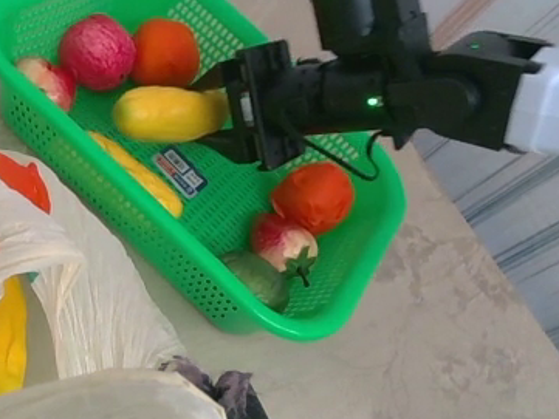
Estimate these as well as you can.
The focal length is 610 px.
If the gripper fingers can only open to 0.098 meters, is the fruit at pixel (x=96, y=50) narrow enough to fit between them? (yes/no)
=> yes
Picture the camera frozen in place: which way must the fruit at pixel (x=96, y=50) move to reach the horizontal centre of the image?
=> right
